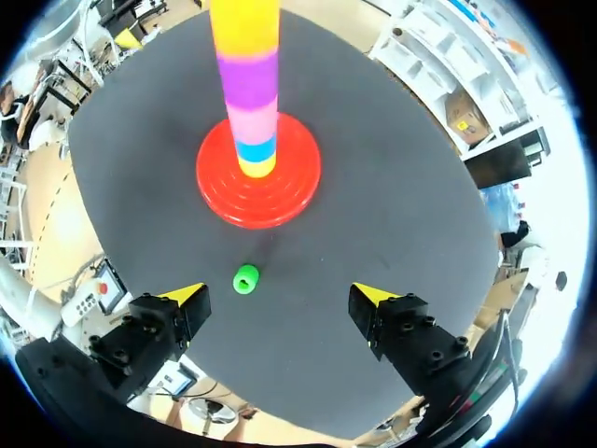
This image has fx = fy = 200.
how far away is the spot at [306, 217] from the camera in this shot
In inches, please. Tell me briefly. The camera depth at the spot at [306, 217] is 10.5 in.
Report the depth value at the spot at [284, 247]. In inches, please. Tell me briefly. The depth of the spot at [284, 247] is 10.2 in.
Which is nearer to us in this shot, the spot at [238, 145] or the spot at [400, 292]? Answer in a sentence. Weighing the spot at [238, 145] against the spot at [400, 292] for camera distance, the nearer is the spot at [238, 145].
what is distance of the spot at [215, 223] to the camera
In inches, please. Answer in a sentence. From the lens, the spot at [215, 223] is about 10.0 in away.
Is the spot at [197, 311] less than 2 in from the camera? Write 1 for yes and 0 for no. 0
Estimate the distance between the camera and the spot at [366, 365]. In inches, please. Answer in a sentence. The camera is separated from the spot at [366, 365] by 9.9 in.
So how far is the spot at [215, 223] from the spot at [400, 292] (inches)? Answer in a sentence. Going straight from the spot at [215, 223] to the spot at [400, 292] covers 12.0 in.
